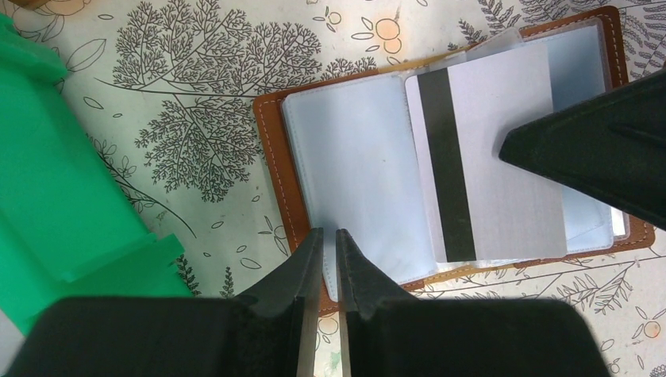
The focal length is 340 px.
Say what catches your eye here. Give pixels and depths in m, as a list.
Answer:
- open card holder (271,157): 0.152 m
- credit card (484,157): 0.140 m

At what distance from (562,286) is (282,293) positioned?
0.159m

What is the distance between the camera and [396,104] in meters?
0.147

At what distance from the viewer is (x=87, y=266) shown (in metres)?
0.095

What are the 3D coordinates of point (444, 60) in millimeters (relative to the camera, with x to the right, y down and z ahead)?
(49, -55, 148)

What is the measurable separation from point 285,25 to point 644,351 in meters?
0.245

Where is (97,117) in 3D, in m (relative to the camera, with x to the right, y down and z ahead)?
(-0.103, -0.031, 0.149)

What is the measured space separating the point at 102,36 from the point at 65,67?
2.1 cm

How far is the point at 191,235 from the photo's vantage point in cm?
15.6

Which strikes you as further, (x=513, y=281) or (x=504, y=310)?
(x=513, y=281)

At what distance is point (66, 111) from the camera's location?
14.3 cm

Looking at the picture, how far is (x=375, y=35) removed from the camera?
155 mm

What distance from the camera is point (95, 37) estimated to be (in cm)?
14.7

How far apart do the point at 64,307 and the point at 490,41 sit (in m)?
0.165

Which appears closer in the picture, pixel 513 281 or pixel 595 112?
pixel 595 112

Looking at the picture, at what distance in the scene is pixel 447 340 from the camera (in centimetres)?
3.1

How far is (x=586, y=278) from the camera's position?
17.0cm

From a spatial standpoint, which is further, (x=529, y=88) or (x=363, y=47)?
(x=363, y=47)
